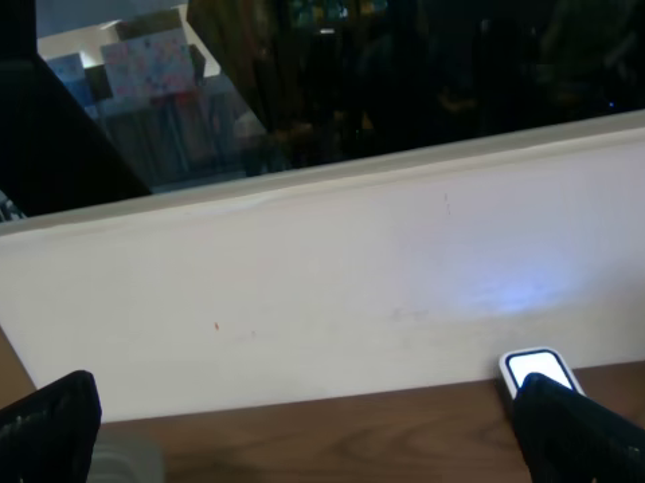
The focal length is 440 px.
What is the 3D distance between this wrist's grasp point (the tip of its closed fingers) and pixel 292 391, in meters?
0.66

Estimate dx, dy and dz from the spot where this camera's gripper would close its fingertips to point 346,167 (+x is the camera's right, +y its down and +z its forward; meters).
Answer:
(0.036, -0.135, 0.502)

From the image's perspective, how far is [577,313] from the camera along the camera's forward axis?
0.65 meters

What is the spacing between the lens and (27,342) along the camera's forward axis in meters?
0.68

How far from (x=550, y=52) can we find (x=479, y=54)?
0.09 metres

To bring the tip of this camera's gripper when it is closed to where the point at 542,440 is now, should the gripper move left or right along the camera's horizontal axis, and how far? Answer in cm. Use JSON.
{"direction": "right", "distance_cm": 4.8}

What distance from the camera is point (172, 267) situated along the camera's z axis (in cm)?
62.0

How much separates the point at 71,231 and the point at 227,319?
0.26 metres

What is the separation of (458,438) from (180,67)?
628 millimetres

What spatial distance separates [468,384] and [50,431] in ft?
2.33

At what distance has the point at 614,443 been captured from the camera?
0.222ft

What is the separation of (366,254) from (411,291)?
0.09m

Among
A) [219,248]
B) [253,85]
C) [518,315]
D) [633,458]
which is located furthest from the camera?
[518,315]

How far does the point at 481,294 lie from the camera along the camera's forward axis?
2.096 feet

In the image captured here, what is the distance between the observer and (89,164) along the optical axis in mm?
607

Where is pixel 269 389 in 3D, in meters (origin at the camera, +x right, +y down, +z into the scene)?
(-0.088, 0.245, 0.715)

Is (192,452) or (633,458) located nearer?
(633,458)

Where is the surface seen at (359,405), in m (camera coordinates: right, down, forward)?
(0.058, 0.261, 0.694)

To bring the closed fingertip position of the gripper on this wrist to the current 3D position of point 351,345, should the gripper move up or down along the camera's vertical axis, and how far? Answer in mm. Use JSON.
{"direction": "down", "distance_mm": 127}

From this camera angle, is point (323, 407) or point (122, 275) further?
point (323, 407)

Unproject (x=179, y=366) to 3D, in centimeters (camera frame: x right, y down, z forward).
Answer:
(-23.2, 20.4, 69.5)

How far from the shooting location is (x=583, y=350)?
682mm

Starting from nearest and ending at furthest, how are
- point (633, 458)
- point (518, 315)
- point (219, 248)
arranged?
point (633, 458) → point (219, 248) → point (518, 315)

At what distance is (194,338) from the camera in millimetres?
672

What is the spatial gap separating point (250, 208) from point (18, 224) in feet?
1.19

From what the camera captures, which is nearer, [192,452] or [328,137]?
[328,137]

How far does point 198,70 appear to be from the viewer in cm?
55.6
